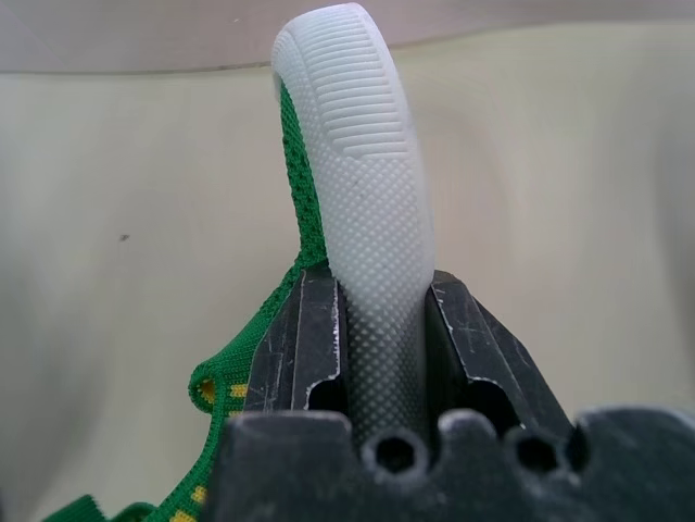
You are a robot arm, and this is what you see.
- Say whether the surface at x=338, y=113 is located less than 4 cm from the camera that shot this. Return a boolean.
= false
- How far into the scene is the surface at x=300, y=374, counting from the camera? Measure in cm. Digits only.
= 6.0
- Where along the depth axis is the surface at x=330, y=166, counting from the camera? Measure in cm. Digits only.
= 7.6
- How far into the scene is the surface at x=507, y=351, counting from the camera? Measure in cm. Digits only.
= 6.5
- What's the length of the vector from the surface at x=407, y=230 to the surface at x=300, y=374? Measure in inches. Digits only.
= 1.2
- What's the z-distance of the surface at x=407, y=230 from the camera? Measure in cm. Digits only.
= 7.4
